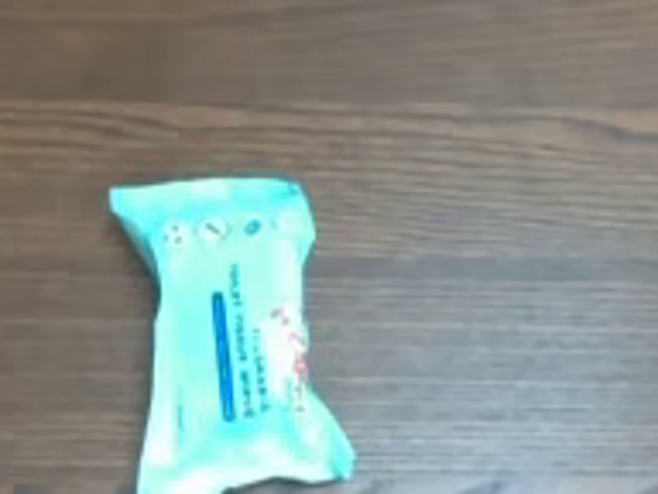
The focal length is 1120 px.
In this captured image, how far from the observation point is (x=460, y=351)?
45.5 cm

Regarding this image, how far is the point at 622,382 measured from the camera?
45.1 centimetres

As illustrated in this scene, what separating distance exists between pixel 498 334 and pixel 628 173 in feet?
0.317

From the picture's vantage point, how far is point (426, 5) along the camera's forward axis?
0.511 metres

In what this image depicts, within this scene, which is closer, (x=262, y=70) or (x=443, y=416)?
(x=443, y=416)

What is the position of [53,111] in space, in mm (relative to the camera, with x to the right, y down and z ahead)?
(-116, -59, 489)

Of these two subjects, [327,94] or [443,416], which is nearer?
[443,416]

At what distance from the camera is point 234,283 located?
0.429 metres

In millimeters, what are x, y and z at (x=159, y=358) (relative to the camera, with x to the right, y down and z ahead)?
(-60, 40, 419)

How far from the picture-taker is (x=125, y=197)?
45.0 centimetres

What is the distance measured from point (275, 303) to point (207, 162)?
8.6 centimetres

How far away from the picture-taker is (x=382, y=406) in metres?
0.447

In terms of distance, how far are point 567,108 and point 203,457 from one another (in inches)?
8.70

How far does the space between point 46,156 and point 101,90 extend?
0.122 ft

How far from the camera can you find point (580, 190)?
1.577ft

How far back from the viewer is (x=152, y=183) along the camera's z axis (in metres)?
0.478

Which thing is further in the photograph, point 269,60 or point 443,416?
point 269,60

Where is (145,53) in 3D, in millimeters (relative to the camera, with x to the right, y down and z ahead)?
(-79, -86, 499)

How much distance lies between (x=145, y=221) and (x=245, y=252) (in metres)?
0.041

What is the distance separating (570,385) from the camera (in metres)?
0.451

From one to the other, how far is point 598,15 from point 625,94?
4.2 cm
